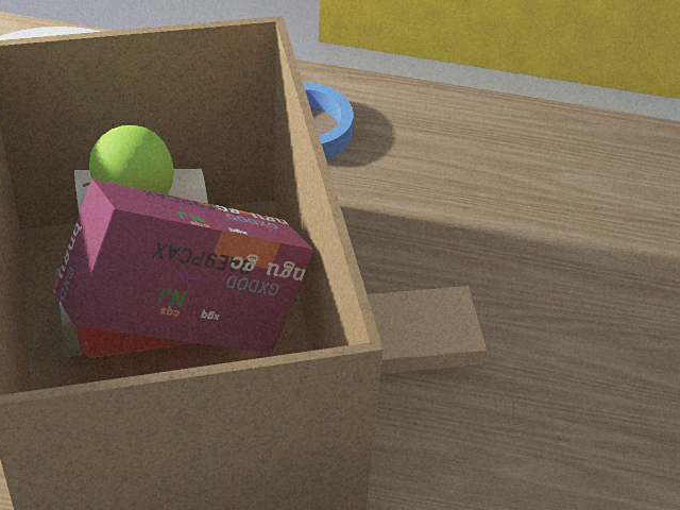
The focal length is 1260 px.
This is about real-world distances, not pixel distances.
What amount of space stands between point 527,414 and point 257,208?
13.52 inches

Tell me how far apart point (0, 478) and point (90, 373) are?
121mm

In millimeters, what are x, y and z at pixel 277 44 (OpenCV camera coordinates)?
(-54, -184, 1105)

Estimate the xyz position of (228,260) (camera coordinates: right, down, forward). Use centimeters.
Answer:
(-8.6, 0.5, 98.7)

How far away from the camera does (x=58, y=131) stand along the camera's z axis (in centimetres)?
113.9

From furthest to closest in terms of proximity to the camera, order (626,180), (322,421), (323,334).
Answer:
(626,180) → (323,334) → (322,421)

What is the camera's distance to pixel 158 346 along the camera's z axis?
3.589ft

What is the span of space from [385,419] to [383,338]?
75 mm

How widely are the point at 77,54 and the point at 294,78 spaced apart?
19.1 cm

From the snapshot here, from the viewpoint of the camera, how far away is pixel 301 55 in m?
2.935

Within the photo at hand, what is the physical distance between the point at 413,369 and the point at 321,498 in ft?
0.609

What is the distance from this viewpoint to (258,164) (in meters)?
1.219

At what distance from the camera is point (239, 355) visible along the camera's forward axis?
1122mm

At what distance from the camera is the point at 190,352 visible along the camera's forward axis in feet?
3.683

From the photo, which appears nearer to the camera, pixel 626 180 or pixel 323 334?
pixel 323 334

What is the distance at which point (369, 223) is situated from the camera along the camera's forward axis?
4.087ft

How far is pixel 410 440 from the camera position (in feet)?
3.513

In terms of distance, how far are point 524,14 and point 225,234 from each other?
196.4 cm

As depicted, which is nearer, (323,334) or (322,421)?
(322,421)

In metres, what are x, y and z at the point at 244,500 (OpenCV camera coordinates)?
(-0.072, 0.185, 0.955)

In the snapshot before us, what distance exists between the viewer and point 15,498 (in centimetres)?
88.9

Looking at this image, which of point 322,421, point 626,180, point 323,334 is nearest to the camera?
point 322,421
